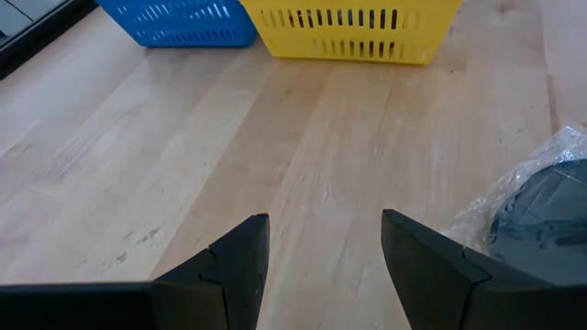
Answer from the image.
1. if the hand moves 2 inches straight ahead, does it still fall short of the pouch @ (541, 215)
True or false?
false
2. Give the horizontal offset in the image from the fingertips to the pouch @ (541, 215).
right 4.1 inches
